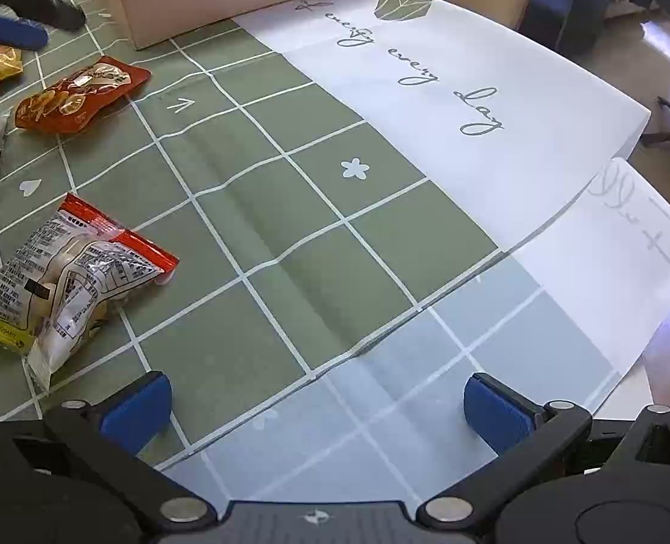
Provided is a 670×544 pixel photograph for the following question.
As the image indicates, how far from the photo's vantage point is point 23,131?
0.227m

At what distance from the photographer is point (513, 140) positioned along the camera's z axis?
222 millimetres

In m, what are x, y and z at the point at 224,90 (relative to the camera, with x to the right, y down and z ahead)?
(-0.064, -0.106, 0.241)

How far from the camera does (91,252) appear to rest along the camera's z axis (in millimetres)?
153

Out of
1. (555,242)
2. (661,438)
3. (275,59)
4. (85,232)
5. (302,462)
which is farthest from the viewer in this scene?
(275,59)

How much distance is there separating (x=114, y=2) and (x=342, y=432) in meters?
0.332

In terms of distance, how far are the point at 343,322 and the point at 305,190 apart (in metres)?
0.066

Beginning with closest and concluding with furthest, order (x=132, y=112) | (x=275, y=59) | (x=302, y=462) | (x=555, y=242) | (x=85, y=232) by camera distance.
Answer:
1. (x=302, y=462)
2. (x=85, y=232)
3. (x=555, y=242)
4. (x=132, y=112)
5. (x=275, y=59)

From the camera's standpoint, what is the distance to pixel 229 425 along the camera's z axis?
0.468ft

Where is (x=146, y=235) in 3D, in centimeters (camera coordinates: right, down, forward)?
(-8.2, -1.6, 18.3)

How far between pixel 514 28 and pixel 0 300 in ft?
2.568

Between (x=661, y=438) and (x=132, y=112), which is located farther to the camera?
(x=132, y=112)

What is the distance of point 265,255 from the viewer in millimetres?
180

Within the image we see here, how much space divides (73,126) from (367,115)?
16.4 centimetres

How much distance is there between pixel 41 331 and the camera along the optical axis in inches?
5.52

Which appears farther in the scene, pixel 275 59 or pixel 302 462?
pixel 275 59

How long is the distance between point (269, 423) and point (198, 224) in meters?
0.091

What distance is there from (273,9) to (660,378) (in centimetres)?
124.0

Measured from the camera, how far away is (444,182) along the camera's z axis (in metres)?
0.206

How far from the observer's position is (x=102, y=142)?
0.217 m

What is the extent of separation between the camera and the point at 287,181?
20.2cm

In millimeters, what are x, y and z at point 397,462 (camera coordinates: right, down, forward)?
(21, 63, 138)

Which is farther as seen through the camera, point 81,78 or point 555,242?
point 81,78
